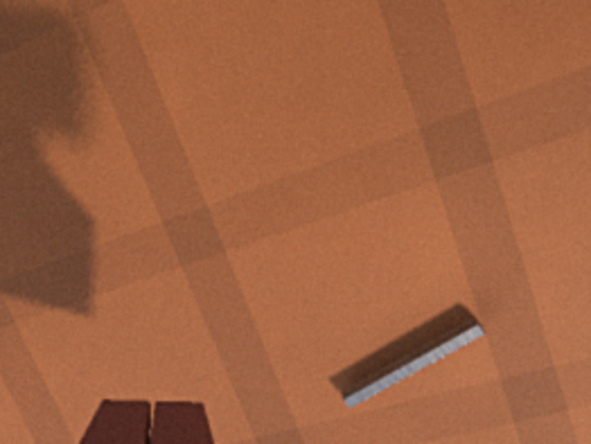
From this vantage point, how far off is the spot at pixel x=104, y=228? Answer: 15.1 centimetres
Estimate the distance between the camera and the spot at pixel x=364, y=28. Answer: 13.6 centimetres
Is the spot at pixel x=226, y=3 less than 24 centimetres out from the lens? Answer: yep
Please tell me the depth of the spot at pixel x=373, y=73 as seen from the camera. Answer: 13.8 centimetres
